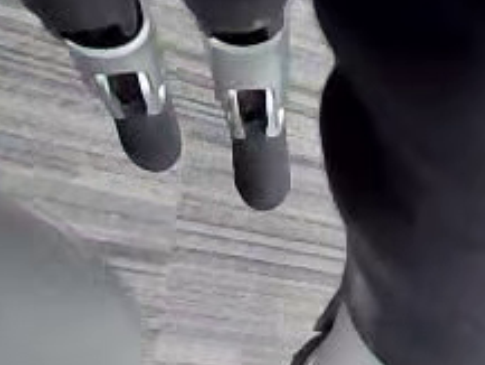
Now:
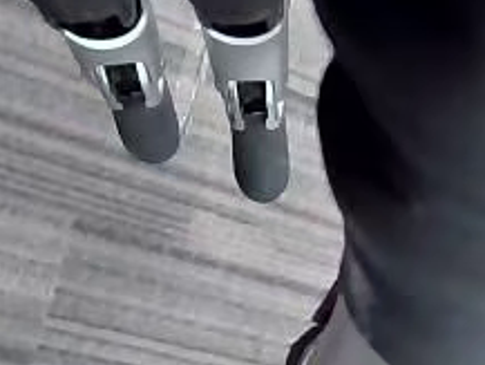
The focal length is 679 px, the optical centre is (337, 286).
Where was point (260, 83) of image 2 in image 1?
on the gripper
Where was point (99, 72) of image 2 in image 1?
on the gripper
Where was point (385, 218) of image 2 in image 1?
on the gripper
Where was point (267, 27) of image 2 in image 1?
on the gripper
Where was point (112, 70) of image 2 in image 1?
on the gripper
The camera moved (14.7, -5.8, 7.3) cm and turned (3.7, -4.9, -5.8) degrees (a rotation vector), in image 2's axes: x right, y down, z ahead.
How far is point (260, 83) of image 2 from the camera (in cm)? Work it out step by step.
Same point in image 1: it moves with the camera, so can't triangulate
Depth: about 16.6 cm
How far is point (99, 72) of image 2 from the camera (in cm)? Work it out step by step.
Same point in image 1: it moves with the camera, so can't triangulate
Depth: about 15.8 cm
